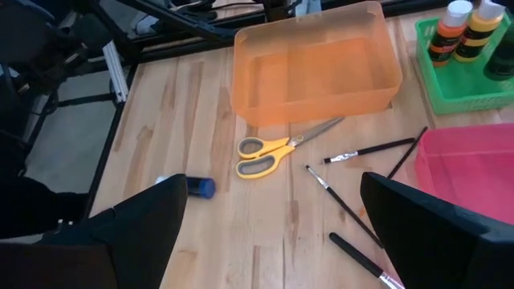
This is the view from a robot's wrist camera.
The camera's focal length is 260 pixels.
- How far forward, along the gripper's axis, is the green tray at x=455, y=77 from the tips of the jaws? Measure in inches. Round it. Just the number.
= 13
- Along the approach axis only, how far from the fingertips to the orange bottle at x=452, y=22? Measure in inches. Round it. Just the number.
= 11
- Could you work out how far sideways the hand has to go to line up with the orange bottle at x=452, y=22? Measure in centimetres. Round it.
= 26 right
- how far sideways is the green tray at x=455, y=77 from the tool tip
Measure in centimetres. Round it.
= 30 right
